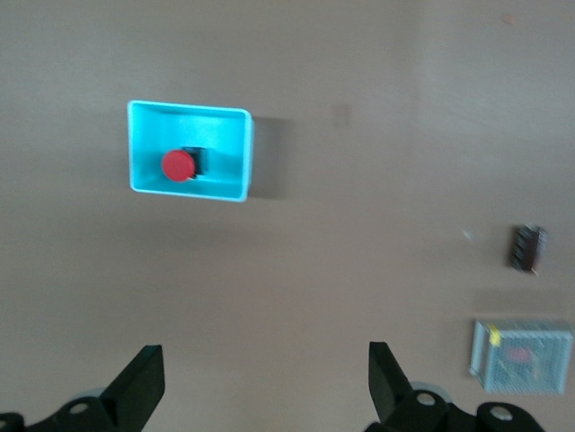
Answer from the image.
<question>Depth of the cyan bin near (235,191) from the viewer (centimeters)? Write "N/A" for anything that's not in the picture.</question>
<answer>46.2</answer>
